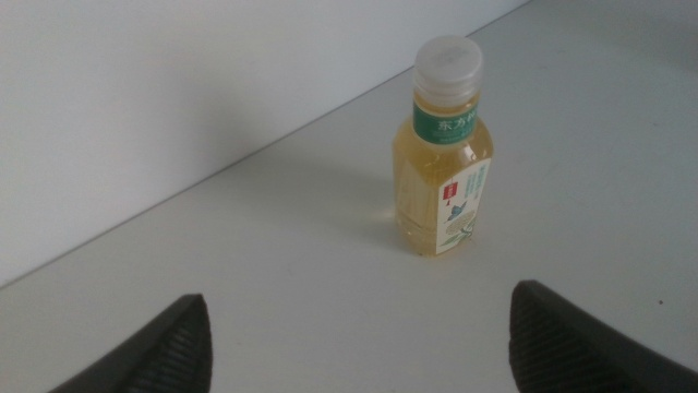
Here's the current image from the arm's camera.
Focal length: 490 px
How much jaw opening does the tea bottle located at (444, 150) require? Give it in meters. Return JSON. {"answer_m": 0.069}
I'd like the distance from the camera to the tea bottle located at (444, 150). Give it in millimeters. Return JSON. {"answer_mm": 325}
